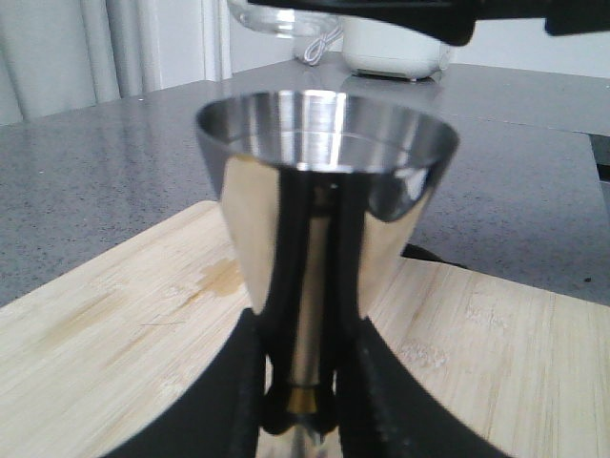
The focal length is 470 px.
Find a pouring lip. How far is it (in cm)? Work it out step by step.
Location: (445, 147)
Edge pixels: (195, 125), (459, 136)
Span in the image = √((459 - 195)² + (136 - 125)²) = 264 px
True span ≈ 5.4 cm
Depth = focal length × true span / span in the image = 470 × 5.4 / 264 = 9.6 cm
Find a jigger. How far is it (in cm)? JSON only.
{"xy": [325, 176], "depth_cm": 6.4}
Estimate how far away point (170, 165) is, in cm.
46.0
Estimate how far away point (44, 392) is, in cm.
18.3
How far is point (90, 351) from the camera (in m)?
0.20
